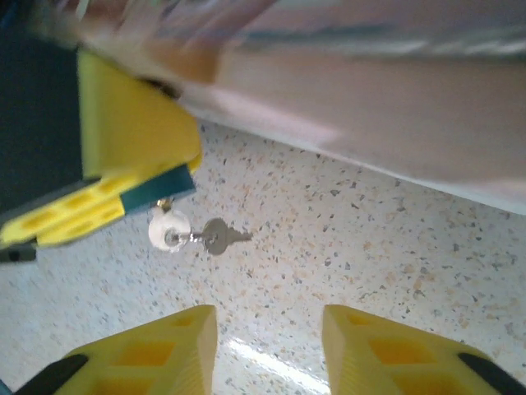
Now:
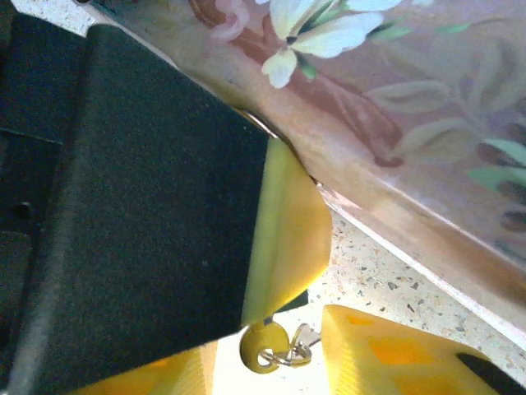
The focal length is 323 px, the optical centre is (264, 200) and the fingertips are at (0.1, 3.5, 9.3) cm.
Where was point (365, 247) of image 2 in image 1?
[305, 167]
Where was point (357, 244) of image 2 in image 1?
[297, 167]
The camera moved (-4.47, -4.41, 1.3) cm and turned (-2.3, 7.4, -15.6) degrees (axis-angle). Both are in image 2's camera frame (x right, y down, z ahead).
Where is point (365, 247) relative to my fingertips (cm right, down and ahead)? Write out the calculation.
In image 1: (305, 167)
Lens distortion: small
With the camera's turn undone = (305, 167) rotated by (2.3, -7.4, 15.6) degrees = (273, 161)
Disparity in x = 273 - 365 = -92 px
Pixels from centre = 273 - 264 = 9 px
Depth = (focal length × move right - pixels from centre × move ahead) / disparity = (323 × (-4.47) - 9 × 1.3) / (-92) = (-1443.81 - 11.7) / (-92) = -1455.51 / (-92) = 15.8 cm
Right of the camera = (x - centre x) × depth / focal length = (365 - 264) × 15.8 / 323 = 4.9 cm
Down from the camera = (y - centre y) × depth / focal length = (247 - 200) × 15.8 / 323 = 2.3 cm
Offset = (right, down, depth) - fingertips = (4.9, 2.3, 15.8) - (0.1, 3.5, 9.3) = (4.8, -1.2, 6.5) cm
Between the fingers? no
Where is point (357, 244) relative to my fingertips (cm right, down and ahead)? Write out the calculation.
In image 1: (297, 167)
Lens distortion: small
With the camera's turn undone = (297, 167) rotated by (2.3, -7.4, 15.6) degrees = (265, 159)
Disparity in x = 265 - 357 = -92 px
Pixels from centre = 265 - 264 = 1 px
Depth = (focal length × move right - pixels from centre × move ahead) / disparity = (323 × (-4.47) - 1 × 1.3) / (-92) = (-1443.81 - 1.3) / (-92) = -1445.11 / (-92) = 15.7 cm
Right of the camera = (x - centre x) × depth / focal length = (357 - 264) × 15.7 / 323 = 4.5 cm
Down from the camera = (y - centre y) × depth / focal length = (244 - 200) × 15.7 / 323 = 2.1 cm
Offset = (right, down, depth) - fingertips = (4.5, 2.1, 15.7) - (0.1, 3.5, 9.3) = (4.4, -1.4, 6.4) cm
Between the fingers? no
